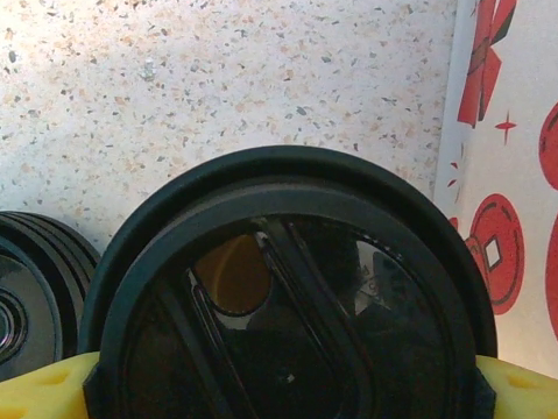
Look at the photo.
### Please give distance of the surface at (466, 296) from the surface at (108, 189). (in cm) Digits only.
16

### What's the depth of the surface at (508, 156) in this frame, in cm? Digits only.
13

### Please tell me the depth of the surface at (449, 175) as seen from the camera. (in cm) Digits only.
20

